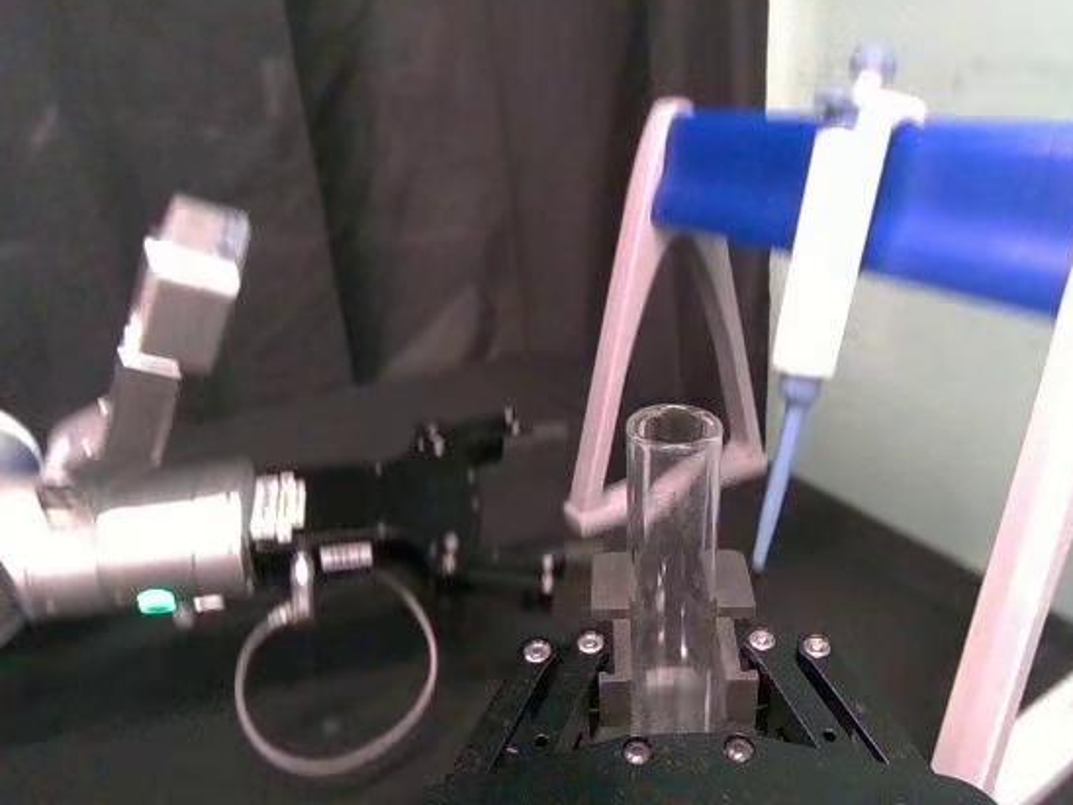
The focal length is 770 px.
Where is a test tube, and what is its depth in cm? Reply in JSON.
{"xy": [674, 533], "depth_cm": 13.8}
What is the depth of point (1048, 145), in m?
0.282
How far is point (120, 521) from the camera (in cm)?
30.1
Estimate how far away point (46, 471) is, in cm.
28.2
